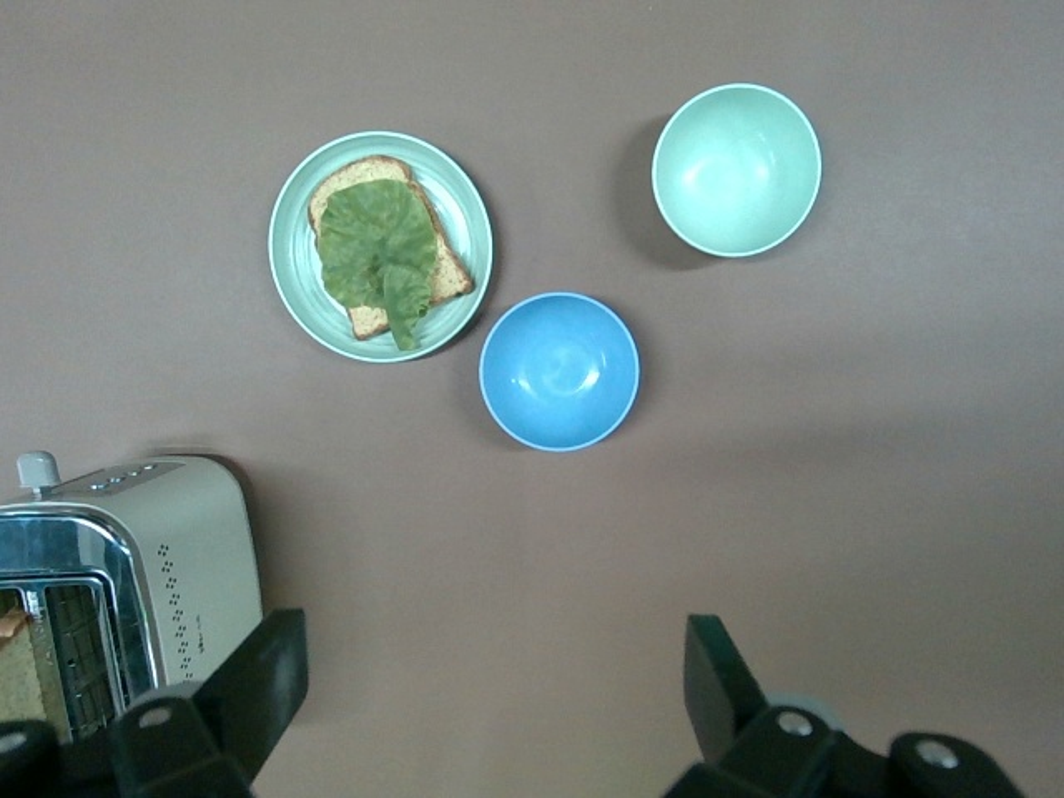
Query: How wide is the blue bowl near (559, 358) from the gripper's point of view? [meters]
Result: 0.136 meters
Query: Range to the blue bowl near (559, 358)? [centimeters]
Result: 59.3 centimeters
